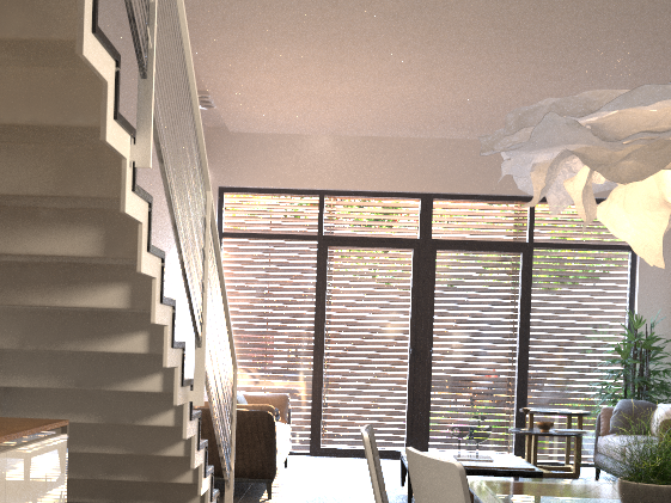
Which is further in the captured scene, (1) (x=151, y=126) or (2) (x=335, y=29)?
(2) (x=335, y=29)

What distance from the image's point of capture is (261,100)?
986 cm

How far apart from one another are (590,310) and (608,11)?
513 centimetres

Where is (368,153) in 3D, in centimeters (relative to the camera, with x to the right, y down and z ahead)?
(36, -104, 1162)

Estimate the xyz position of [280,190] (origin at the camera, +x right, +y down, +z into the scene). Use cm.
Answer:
(-60, -66, 1169)

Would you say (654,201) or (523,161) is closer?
(654,201)

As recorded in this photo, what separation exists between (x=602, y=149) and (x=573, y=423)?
8986 millimetres

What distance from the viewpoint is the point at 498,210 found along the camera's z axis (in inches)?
461

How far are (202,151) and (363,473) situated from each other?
590 centimetres

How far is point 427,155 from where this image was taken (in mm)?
11609

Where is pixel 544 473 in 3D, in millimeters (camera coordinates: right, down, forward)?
(2047, 2169, 10230)

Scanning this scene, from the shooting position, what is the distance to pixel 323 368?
1151 cm

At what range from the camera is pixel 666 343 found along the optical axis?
11.4 metres

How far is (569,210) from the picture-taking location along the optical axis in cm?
1171

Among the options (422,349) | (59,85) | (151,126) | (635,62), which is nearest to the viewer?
(59,85)

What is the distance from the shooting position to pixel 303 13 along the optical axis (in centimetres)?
731

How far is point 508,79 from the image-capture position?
8.84 metres

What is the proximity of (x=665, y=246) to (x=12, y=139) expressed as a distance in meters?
9.28

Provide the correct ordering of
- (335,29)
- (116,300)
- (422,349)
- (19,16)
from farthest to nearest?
(422,349) > (335,29) > (116,300) > (19,16)

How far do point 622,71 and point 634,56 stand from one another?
1.33 ft

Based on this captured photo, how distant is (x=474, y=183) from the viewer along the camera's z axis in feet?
38.0

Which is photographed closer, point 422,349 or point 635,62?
point 635,62

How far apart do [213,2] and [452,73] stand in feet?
7.70
